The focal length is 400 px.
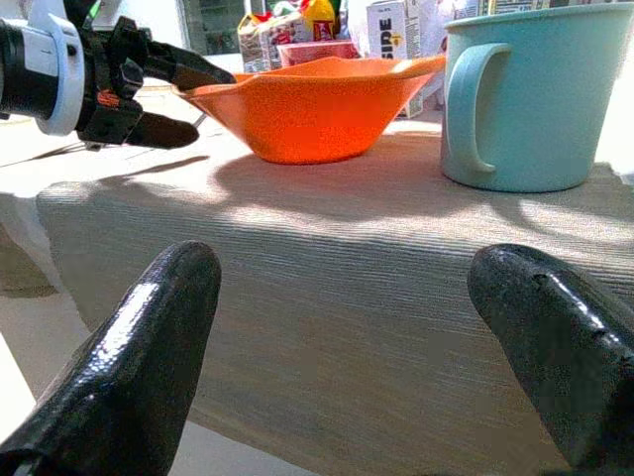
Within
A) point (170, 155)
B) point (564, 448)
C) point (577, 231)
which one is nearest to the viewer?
point (564, 448)

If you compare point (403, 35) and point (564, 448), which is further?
point (403, 35)

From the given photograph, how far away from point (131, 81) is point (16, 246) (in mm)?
146

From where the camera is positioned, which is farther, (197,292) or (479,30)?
(479,30)

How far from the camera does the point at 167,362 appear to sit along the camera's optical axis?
0.07 m

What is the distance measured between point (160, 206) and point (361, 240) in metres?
0.10

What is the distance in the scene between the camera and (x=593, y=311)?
6.4cm

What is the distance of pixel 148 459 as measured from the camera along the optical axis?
0.208ft

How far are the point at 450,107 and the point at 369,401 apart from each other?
0.13m

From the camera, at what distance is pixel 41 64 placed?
20.1cm

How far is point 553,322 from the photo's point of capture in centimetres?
7.1

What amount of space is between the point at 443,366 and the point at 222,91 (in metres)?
0.17

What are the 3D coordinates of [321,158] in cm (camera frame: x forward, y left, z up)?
(25.0, -0.4, 4.7)

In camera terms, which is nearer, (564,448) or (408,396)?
(564,448)

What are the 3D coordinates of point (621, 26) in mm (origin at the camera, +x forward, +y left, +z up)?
(157, -121, 82)

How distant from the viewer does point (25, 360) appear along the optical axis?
0.37 m

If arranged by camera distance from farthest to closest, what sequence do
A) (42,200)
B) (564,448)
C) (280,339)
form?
1. (42,200)
2. (280,339)
3. (564,448)

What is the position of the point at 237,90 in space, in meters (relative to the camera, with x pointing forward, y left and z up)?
(0.211, 0.041, 0.076)

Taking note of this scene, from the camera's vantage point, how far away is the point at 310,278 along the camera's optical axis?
0.16m

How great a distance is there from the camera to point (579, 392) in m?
0.07

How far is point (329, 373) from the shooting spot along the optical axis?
0.18 m

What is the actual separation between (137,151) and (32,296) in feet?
0.44

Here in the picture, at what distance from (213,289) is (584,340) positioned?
0.250ft
